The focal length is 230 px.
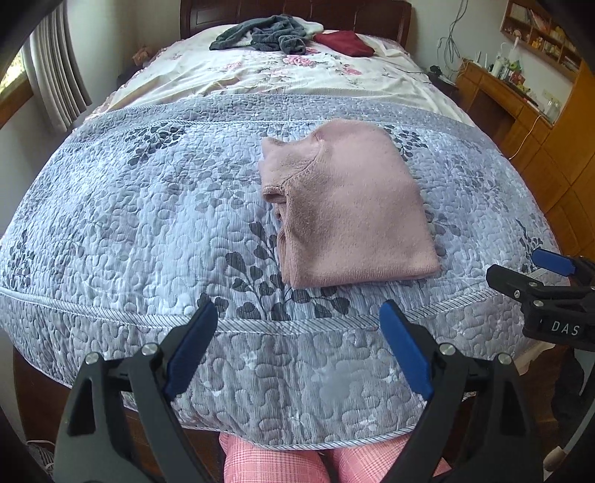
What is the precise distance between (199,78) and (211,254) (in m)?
0.804

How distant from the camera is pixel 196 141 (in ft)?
1.455

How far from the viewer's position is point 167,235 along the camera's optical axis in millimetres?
307

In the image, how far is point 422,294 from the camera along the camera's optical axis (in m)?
0.288

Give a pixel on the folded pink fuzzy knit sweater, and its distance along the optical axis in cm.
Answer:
(350,212), 28.5 cm

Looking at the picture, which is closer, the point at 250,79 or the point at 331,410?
the point at 331,410

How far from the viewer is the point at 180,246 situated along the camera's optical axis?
295 mm

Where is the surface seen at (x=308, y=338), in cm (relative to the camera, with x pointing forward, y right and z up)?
(25.9, 1.2, -11.3)

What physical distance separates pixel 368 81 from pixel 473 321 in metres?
0.925

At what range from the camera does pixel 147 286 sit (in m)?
0.262

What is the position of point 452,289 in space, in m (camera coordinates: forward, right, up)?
(0.291, 0.238, -0.070)

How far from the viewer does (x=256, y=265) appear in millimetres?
302

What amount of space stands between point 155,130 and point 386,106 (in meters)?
0.682

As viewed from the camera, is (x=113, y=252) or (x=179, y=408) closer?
(x=179, y=408)

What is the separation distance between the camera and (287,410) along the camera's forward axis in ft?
0.693

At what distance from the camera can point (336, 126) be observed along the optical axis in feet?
1.170

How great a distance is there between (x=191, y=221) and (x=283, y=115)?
413 mm

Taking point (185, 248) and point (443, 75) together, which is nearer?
point (185, 248)
